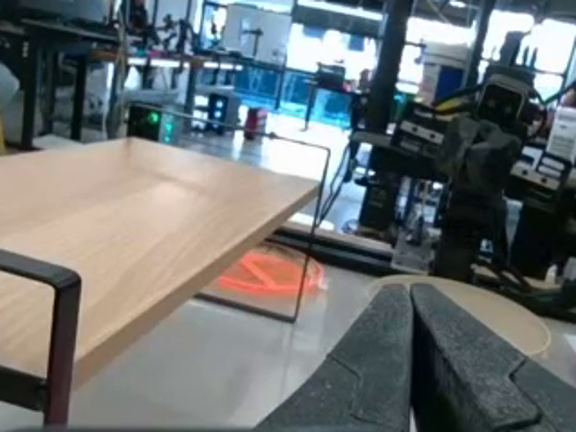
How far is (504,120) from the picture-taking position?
0.600 metres

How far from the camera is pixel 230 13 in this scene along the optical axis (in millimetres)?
4941

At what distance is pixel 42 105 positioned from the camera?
420.6 centimetres

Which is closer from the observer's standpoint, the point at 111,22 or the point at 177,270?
the point at 177,270

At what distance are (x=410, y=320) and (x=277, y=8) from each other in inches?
202.30

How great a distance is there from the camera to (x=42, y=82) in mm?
4154

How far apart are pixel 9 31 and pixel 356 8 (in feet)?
8.342

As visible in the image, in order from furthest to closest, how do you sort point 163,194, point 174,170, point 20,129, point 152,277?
point 20,129 > point 174,170 > point 163,194 > point 152,277

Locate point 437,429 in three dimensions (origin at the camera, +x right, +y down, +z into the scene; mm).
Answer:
(21, 29, 79)

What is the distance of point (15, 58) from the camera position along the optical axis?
401.4 cm

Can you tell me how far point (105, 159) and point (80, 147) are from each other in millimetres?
41

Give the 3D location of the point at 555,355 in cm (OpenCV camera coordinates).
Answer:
(29.3, 15.2, 61.0)

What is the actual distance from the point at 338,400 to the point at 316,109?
4.768 metres

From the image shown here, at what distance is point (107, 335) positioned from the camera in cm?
21.8

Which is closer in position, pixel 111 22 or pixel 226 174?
pixel 226 174

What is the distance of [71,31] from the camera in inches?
153.98

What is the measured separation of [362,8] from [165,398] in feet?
15.634

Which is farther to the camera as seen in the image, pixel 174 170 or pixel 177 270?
pixel 174 170

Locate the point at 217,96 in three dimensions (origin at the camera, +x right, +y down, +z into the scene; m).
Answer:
(-0.556, -0.970, 4.856)

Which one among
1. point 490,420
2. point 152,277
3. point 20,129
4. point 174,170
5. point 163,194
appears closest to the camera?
point 490,420

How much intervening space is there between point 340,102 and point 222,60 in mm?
1009

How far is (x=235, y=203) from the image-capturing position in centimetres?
42.9

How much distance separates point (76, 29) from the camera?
393.7 centimetres
